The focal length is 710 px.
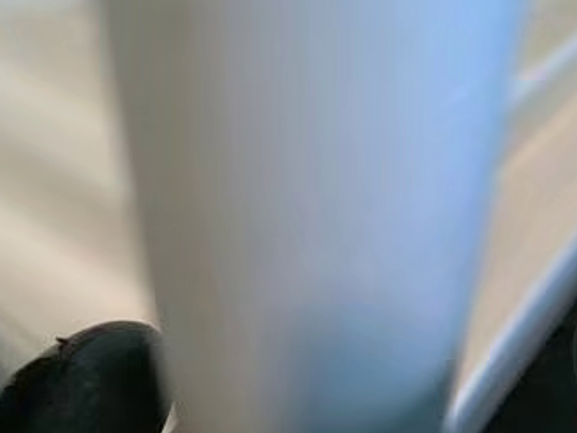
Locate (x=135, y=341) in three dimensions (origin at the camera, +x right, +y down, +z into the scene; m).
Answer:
(-0.017, 0.014, 0.081)

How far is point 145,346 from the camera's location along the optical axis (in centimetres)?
8.1

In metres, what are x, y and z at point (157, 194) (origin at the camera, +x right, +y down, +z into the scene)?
(-0.012, -0.002, 0.069)

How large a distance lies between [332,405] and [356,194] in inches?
0.95

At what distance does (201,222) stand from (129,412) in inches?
1.00

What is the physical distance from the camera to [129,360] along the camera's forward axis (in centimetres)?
7.9

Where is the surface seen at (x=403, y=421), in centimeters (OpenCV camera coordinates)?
(1.3, 2.3, 7.9)

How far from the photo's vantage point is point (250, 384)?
7.4cm

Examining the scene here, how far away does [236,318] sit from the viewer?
71mm

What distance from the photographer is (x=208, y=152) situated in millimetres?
63

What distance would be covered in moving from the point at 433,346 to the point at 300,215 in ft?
0.08

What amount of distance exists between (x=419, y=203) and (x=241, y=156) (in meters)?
0.02

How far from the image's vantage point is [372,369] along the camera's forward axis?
2.83 inches

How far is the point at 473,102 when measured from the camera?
0.213 ft

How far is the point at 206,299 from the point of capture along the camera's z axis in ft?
0.24

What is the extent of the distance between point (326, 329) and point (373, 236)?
11mm

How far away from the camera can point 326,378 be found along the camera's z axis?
0.234 feet
